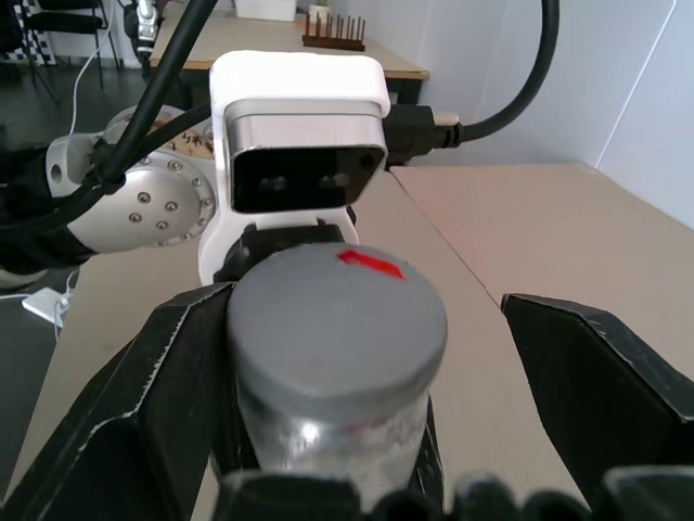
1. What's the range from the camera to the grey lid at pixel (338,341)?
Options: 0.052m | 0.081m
0.081m
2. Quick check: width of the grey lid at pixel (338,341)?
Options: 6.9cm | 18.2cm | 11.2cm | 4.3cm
4.3cm
